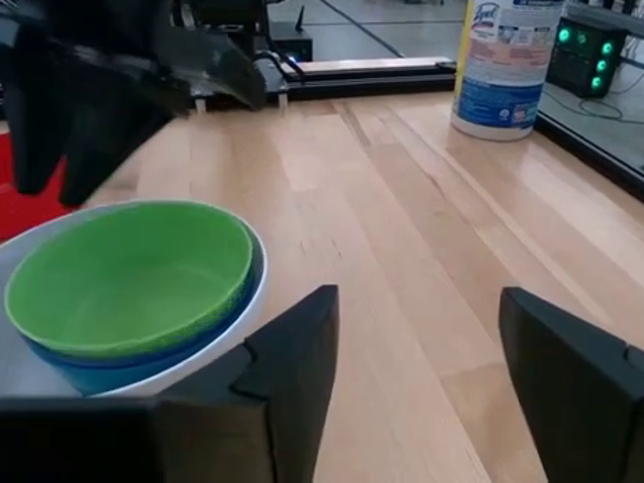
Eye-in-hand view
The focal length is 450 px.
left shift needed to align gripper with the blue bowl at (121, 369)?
yes
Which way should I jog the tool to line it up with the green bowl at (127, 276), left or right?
Pretty sure it's left.
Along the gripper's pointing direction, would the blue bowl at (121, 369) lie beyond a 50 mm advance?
yes
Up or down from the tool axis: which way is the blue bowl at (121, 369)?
Move down.
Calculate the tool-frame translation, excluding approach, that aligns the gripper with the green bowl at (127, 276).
It's 182 mm left and 78 mm down.
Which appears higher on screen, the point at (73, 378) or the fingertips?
In the photo, the fingertips appear higher than the point at (73, 378).
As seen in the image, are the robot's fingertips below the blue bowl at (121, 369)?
No.
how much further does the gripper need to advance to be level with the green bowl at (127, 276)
I'd say 176 mm.
